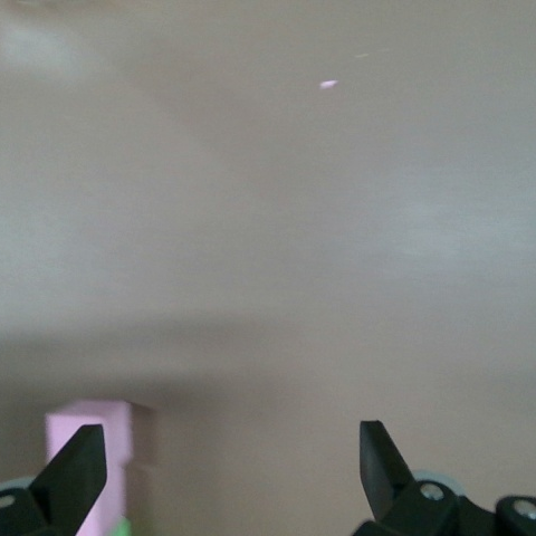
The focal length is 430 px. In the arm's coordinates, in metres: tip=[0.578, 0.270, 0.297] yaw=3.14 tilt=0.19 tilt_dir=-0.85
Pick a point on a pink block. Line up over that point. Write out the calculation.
Pink block: at (112, 413)
Where the gripper would land: (285, 332)
Gap right in the image ≈ -0.178 m
Gap up in the image ≈ -0.079 m
Image right, in the arm's axes = (cos(yaw), sin(yaw)) = (cos(3.14), sin(3.14)) = (-1.000, 0.002)
Image up, in the arm's axes = (-sin(yaw), cos(yaw)) = (-0.002, -1.000)
Move = gap right · image right + gap up · image up = -0.178 · (-1.000, 0.002) + (-0.079) · (-0.002, -1.000) = (0.178, 0.079) m
Goal = tip + move = (0.578, 0.270) + (0.178, 0.079) = (0.756, 0.349) m
Length of the move = √(0.178² + 0.079²) = 0.195 m
Lined up before the move (within 0.02 m)? 0.195 ≥ 0.02, so no
